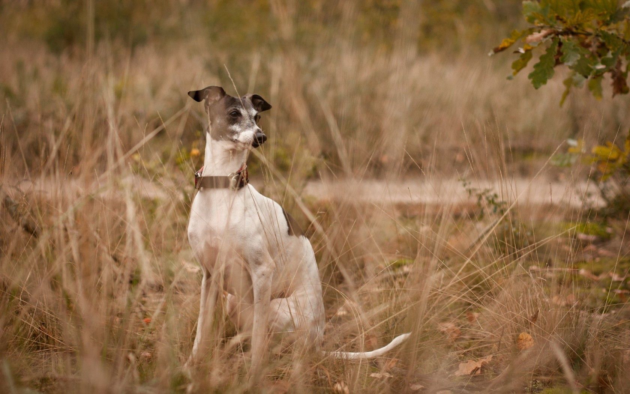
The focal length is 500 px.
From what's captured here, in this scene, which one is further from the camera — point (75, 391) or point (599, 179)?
point (599, 179)

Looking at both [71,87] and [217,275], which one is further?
[71,87]

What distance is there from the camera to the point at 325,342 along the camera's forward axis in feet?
8.08

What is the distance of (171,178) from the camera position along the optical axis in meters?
3.15

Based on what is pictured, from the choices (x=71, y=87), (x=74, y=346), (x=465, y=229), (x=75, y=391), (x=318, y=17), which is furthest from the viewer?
(x=318, y=17)

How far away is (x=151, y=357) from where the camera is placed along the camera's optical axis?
2172 mm

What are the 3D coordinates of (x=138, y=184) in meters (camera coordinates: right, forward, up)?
(-1.05, 2.99, 0.07)

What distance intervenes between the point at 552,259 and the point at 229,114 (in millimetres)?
2174

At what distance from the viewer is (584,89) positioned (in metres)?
6.82

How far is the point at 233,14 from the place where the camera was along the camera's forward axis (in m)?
12.4

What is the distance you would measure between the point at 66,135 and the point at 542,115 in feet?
19.9

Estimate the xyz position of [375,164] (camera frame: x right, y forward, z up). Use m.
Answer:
(0.55, 4.61, 0.30)

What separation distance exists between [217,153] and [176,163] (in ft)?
4.35

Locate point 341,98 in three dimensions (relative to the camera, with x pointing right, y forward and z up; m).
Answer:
(0.27, 5.00, 0.98)

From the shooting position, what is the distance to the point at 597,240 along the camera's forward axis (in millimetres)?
4262

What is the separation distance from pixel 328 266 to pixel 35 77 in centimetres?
543

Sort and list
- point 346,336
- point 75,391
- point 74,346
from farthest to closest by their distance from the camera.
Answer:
1. point 346,336
2. point 74,346
3. point 75,391

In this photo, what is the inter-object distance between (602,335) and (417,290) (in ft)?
2.84

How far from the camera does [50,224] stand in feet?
8.72

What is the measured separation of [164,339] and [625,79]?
279 cm

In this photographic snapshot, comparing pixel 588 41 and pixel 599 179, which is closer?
pixel 588 41

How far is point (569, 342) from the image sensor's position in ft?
7.20

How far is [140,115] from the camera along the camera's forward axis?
514 centimetres
